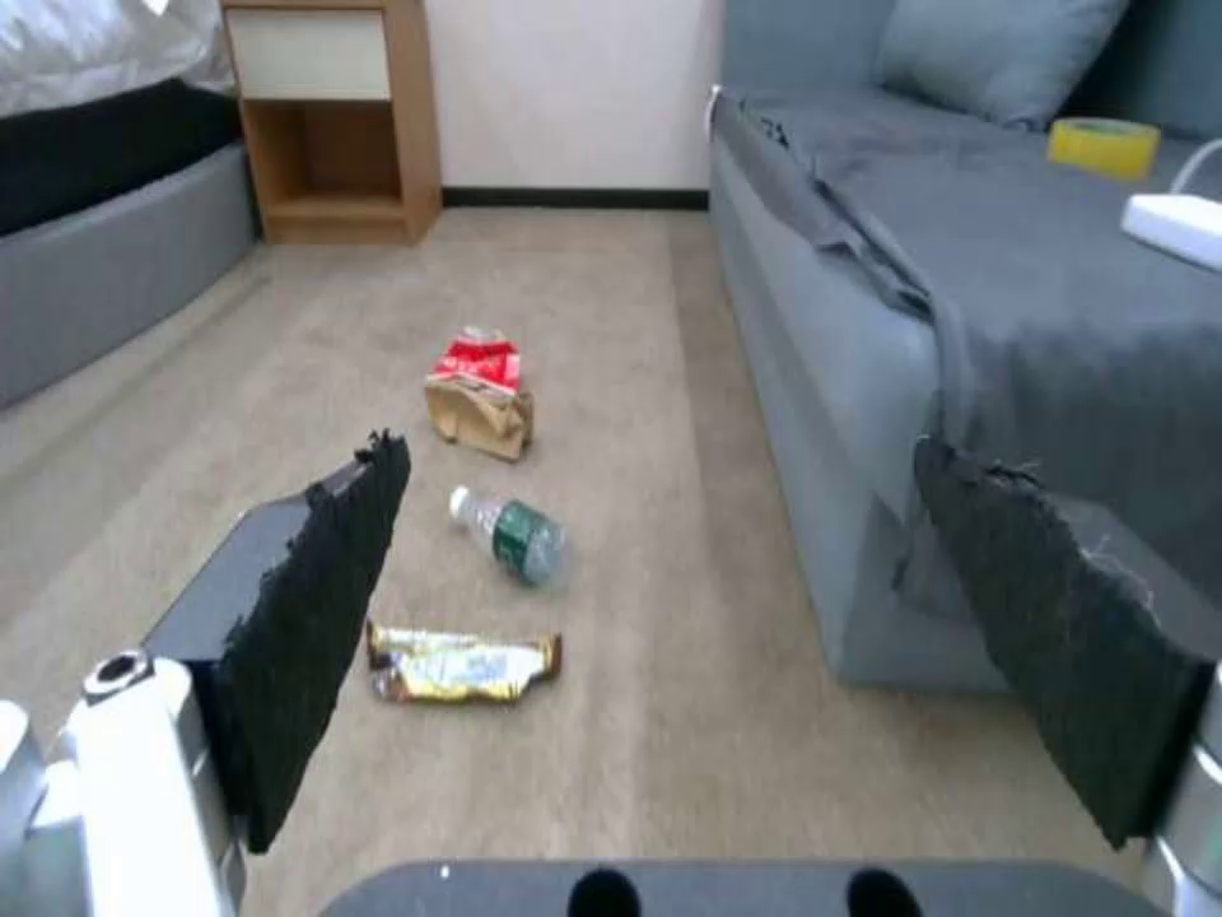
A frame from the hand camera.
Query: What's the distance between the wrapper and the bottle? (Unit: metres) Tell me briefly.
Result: Straight line: 0.130 m.
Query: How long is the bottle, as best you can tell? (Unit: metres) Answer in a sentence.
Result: That's around 0.161 m.
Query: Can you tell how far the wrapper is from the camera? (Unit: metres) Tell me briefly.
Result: 0.639 m, roughly.
